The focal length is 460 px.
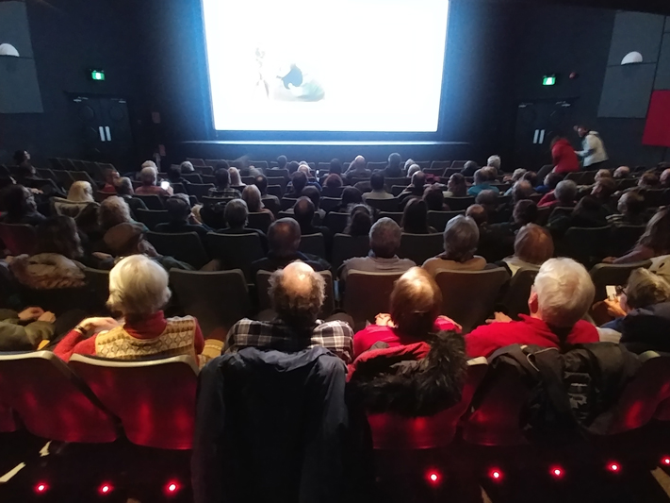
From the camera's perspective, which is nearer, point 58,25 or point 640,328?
point 640,328

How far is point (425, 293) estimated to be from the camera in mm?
1884

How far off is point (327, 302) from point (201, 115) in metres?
10.2

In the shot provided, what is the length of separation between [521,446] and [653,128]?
9678 mm

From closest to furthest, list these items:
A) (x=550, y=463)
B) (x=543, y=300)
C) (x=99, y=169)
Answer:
(x=543, y=300), (x=550, y=463), (x=99, y=169)

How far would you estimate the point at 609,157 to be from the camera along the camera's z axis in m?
10.6

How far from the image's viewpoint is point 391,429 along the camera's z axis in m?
2.07

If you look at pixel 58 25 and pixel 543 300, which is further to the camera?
pixel 58 25

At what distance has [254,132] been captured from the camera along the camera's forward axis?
11.5 m

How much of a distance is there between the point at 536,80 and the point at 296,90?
6.26 m

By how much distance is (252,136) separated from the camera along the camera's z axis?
38.0ft

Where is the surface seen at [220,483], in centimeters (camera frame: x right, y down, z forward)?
(-42, 85, 169)

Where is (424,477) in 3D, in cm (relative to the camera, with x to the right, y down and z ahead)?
(46, 115, 238)

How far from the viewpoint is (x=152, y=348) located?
2001mm

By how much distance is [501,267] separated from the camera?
3.01 metres

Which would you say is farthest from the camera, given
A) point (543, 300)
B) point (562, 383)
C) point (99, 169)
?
point (99, 169)

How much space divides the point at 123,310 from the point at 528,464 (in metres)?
2.17

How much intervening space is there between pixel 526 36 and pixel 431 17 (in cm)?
304

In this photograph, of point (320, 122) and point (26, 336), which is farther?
point (320, 122)

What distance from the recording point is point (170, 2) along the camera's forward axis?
11088mm

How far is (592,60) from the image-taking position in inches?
423

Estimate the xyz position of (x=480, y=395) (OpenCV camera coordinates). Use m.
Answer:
(0.65, 0.64, 2.08)

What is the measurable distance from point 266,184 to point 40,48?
7.62 m
